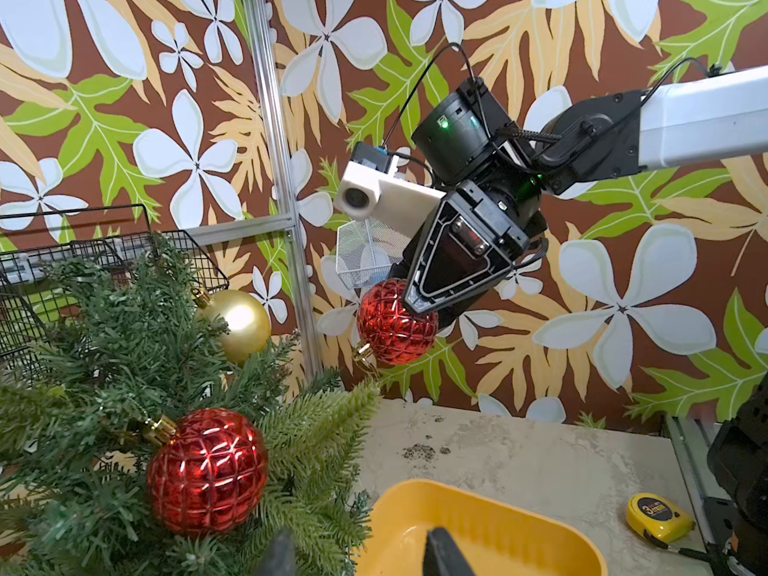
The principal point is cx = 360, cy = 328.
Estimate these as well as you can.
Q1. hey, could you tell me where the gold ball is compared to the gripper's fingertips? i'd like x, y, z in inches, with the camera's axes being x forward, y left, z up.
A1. (7.3, 3.5, 2.6)

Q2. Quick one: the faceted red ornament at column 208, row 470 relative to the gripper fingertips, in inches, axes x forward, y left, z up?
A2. (2.9, 2.6, -0.3)

